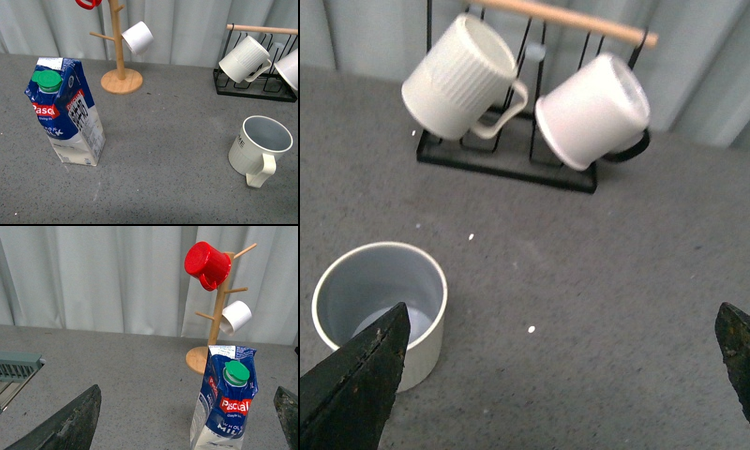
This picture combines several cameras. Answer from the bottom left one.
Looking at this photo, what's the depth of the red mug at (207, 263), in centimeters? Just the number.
39.1
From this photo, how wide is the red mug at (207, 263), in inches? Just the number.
3.7
